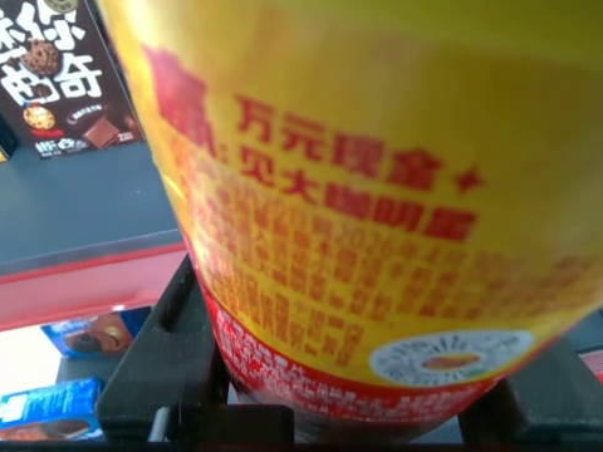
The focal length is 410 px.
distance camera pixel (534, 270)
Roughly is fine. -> ~4 centimetres.
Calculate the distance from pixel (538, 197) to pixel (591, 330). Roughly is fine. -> ~72 centimetres.
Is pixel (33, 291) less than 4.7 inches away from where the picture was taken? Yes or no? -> No.
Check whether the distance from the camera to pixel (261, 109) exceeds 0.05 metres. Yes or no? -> No.
